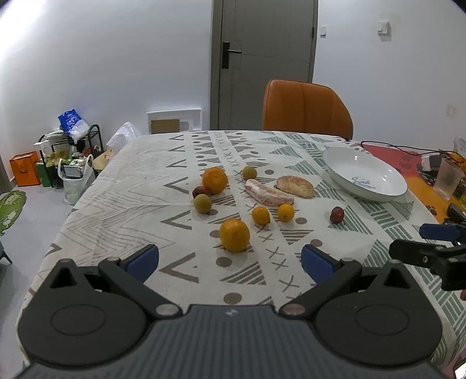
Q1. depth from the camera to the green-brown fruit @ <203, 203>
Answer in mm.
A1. 307 mm from the camera.

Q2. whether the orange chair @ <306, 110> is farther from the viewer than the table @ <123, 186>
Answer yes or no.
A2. yes

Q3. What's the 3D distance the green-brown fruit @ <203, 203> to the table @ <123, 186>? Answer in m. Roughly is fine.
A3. Around 0.16 m, point to point.

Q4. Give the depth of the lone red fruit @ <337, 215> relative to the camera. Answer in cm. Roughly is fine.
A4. 29 cm from the camera.

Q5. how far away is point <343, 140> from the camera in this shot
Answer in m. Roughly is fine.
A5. Roughly 0.64 m.

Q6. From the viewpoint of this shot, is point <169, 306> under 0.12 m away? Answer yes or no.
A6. yes

